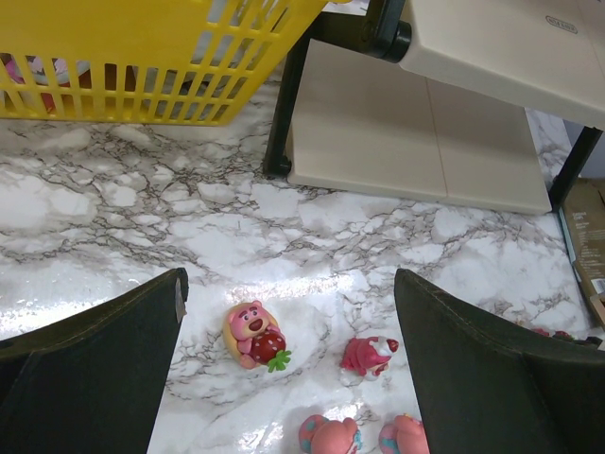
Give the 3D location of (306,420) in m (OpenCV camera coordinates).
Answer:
(0.002, 0.191, 0.372)

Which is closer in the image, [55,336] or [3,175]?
[55,336]

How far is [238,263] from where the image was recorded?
388 millimetres

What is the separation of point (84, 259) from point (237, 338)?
0.154 metres

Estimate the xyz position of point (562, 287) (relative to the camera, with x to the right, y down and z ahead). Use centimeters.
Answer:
(42.6, 9.2, 60.4)

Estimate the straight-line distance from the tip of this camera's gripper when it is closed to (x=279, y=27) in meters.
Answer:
0.206

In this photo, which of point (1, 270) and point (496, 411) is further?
point (1, 270)

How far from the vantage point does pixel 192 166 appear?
394 millimetres

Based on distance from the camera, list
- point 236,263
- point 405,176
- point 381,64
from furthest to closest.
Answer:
point 381,64 > point 405,176 > point 236,263

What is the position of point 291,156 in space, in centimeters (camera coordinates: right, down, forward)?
(-1.5, -8.5, 42.3)

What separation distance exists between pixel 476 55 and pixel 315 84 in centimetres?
23.6

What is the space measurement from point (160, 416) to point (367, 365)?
0.198 m

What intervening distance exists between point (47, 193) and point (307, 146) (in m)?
0.264

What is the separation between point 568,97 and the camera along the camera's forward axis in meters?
0.303

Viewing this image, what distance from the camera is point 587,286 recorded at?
0.607 m

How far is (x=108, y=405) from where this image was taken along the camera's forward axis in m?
0.092

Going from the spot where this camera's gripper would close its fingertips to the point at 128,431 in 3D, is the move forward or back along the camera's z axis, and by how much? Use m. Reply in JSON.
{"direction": "back", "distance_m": 0.047}

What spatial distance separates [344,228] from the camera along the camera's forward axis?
0.454 metres

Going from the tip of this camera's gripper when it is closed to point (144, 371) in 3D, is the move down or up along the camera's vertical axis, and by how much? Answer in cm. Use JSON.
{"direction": "down", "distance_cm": 2.4}

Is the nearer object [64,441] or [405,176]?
[64,441]

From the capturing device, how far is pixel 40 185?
33.0cm

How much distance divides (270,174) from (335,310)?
0.170 m

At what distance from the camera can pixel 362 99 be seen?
19.27 inches

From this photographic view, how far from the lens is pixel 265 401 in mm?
361

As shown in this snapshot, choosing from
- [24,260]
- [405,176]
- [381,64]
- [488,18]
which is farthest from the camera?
[381,64]

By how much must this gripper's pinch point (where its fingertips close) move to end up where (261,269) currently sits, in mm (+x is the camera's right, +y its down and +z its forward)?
(-40, 21, 247)

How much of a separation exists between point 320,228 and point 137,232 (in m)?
0.200
